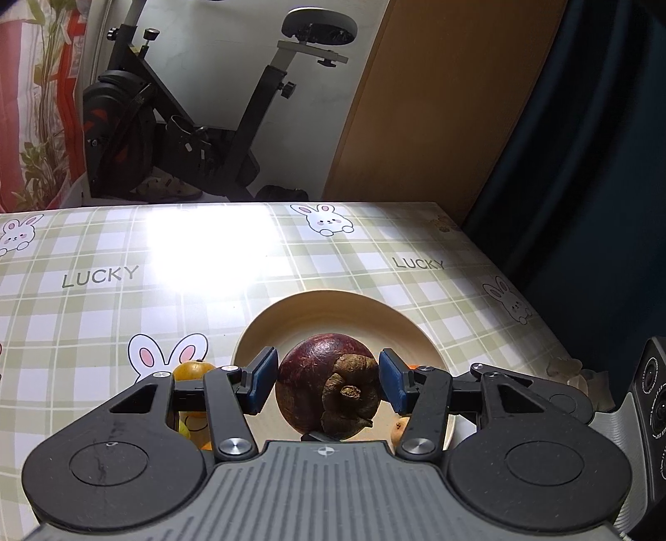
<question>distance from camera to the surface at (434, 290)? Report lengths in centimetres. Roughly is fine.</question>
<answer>around 40 centimetres</answer>
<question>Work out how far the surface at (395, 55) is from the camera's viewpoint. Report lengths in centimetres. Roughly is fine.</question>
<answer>around 43 centimetres</answer>
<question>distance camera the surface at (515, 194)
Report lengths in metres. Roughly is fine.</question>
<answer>around 0.52 metres</answer>
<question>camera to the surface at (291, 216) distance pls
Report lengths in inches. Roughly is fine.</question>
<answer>around 17 inches</answer>
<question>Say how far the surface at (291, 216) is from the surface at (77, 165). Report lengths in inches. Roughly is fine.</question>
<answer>around 37 inches</answer>
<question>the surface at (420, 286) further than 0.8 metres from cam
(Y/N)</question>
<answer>N</answer>
